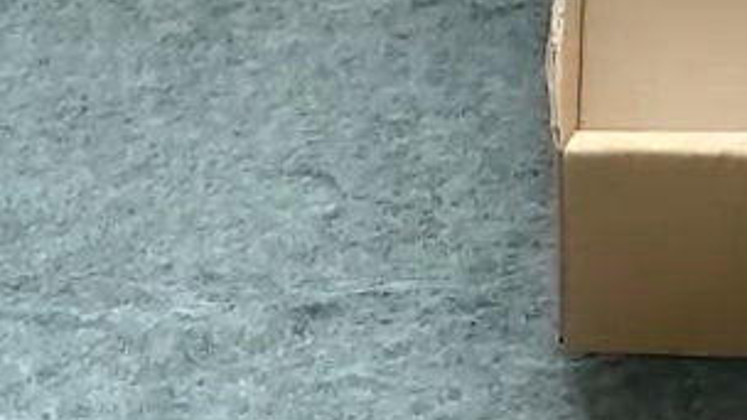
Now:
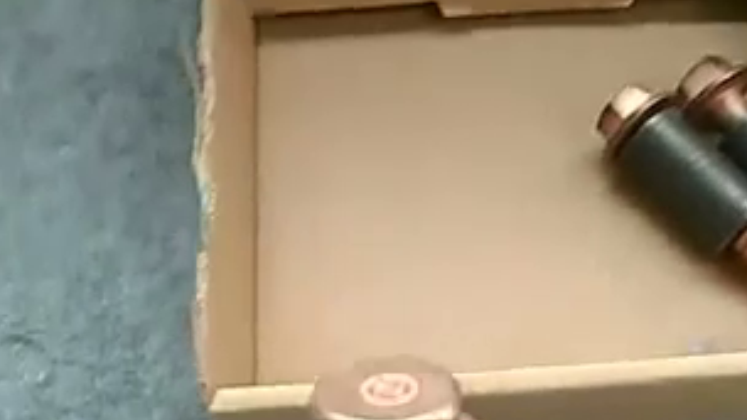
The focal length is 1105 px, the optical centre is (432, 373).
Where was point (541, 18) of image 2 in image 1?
out of view
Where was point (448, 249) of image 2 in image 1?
out of view
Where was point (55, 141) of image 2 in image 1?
out of view
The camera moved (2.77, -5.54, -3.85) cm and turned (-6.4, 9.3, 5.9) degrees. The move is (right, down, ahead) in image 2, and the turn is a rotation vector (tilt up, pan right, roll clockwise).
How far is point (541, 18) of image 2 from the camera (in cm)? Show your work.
In image 1: out of view, so can't triangulate
Depth ≈ 29.3 cm
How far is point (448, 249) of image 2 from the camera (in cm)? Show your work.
In image 1: out of view, so can't triangulate
Depth ≈ 26.5 cm
